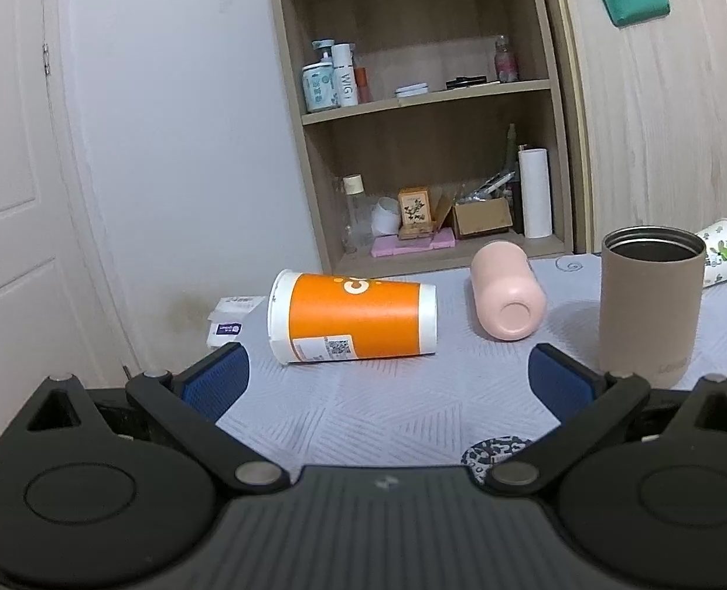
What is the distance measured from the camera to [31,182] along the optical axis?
3.127ft

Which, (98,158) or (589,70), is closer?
(589,70)

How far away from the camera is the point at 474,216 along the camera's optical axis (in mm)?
878

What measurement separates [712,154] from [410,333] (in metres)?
0.72

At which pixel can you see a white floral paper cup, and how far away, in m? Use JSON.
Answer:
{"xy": [726, 251], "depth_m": 0.324}

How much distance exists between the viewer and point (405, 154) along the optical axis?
1.00m

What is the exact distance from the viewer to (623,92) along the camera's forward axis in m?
0.58

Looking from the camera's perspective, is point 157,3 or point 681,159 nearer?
point 681,159

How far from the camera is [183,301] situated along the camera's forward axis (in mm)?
1342

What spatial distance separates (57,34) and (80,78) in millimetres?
192

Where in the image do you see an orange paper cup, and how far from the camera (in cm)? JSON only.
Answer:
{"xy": [355, 317], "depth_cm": 35.2}

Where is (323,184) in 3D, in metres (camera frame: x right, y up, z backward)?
(-0.081, 0.216, -0.839)

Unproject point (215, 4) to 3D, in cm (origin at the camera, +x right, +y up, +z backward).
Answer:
(-42.3, 78.0, -95.7)

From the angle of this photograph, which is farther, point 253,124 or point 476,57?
point 253,124

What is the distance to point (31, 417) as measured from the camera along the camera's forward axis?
0.07 metres

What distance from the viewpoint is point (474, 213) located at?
0.88 meters

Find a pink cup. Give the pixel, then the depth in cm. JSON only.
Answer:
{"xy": [508, 294], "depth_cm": 34.4}

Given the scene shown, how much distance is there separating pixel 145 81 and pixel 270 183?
50.9cm

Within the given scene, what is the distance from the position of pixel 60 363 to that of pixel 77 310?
18.4 cm

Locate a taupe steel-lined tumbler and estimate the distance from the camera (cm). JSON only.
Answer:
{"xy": [651, 305], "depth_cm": 22.7}

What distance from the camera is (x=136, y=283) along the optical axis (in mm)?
1334
